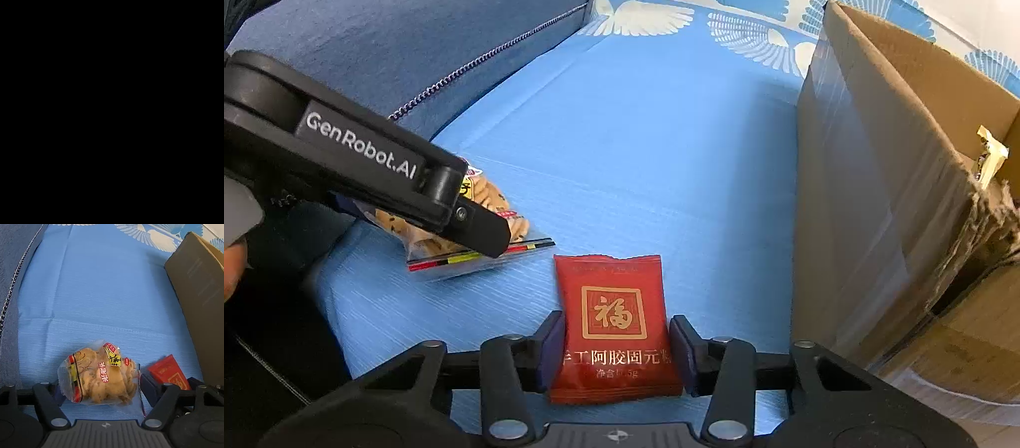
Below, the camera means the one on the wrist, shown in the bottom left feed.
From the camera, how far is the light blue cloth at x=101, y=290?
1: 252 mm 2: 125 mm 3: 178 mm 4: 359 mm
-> 1
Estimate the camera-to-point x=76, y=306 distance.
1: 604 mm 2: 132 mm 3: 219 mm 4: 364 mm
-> 3
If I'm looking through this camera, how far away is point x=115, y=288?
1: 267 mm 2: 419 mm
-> 1
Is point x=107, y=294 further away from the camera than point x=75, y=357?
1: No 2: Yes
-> 2
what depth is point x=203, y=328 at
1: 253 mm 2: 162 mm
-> 1
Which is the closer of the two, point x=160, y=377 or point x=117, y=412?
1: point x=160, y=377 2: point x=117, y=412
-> 2
